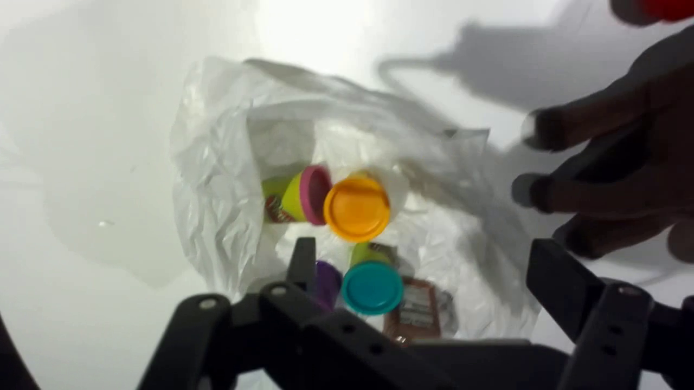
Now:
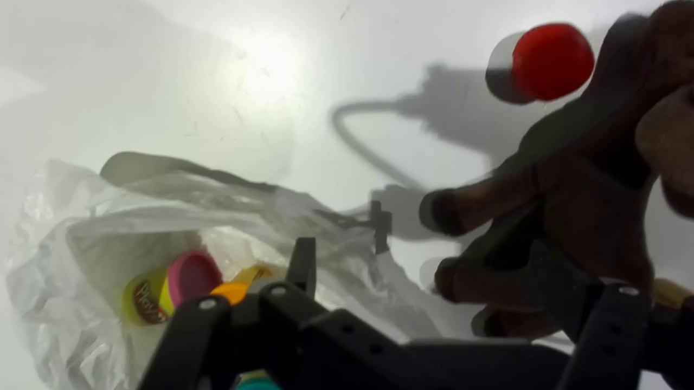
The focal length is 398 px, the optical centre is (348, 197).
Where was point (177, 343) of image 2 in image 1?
on the gripper
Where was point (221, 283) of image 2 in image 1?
[331, 188]
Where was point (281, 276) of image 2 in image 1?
[386, 181]
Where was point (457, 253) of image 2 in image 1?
[551, 170]
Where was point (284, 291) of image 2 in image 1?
on the gripper
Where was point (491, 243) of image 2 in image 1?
[584, 162]
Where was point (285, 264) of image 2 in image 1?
[389, 171]
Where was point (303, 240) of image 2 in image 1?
on the gripper
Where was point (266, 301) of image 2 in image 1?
on the gripper
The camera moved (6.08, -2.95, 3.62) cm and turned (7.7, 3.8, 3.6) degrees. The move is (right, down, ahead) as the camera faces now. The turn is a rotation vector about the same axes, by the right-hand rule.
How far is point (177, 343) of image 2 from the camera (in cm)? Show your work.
In image 1: it moves with the camera, so can't triangulate
Depth ≈ 9.2 cm
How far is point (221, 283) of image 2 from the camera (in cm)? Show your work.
In image 1: (331, 188)
Lens distortion: small
Corrected for the turn = (331, 188) rotated by (-7.7, -3.8, -3.6) degrees = (305, 244)
Parallax in x = 305 − 221 = 84 px
Pixels from centre = 305 − 348 = -43 px
Depth = (focal length × move right − pixels from centre × move ahead) / parallax = (398 × 6.08 − (-43) × 3.62) / 84 = (2419.84 − (-155.66)) / 84 = 2575.5 / 84 = 30.7 cm
